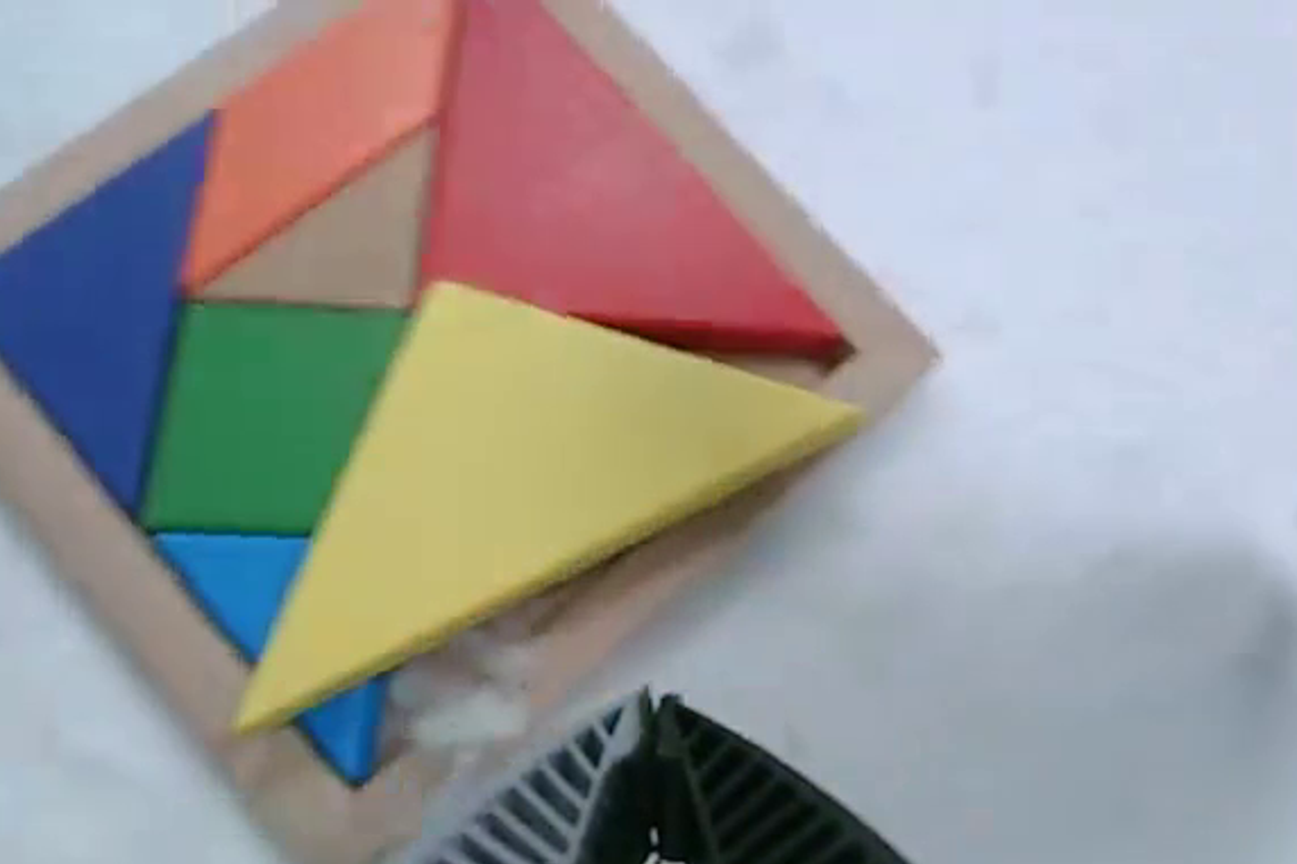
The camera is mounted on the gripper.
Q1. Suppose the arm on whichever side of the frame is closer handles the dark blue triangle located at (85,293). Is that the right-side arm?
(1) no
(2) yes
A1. 1

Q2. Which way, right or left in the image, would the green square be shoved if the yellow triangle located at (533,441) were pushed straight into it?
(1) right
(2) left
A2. 2

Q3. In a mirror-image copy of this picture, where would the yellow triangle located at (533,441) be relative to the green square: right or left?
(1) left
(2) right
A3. 1

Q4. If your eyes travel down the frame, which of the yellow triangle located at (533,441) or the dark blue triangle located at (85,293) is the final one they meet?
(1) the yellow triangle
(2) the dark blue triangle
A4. 1

